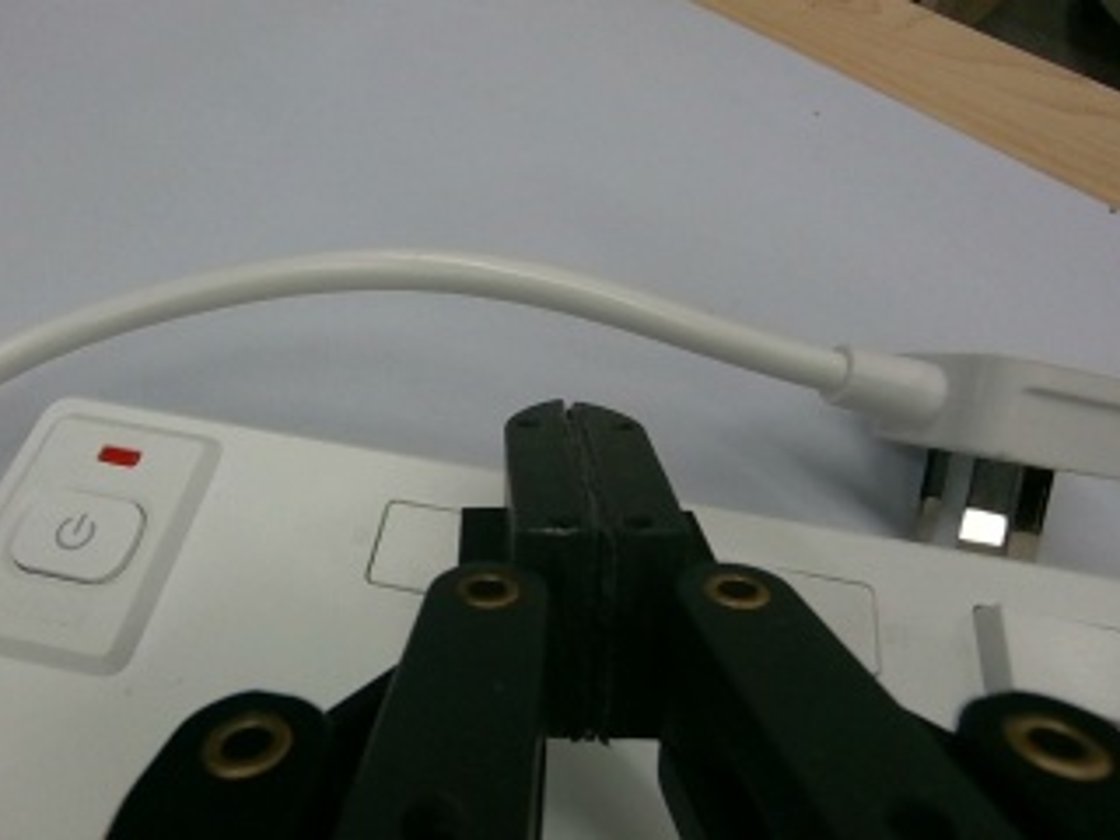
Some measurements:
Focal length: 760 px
Is the power button @ (78, 533) closer to the image's right edge than to its left edge?
a) no b) yes
a) no

Would light from a torch held at the power button @ (78, 533) have to travel left or right across the picture to reach the plug?
a) right b) left
a) right

Of the power strip or the plug, which one would someone be wrong to call the one on the left in this photo?
a) the plug b) the power strip
a) the plug

Pulling the power strip toward the side edge of the photo it's farthest from: left or right?
a) right b) left
a) right

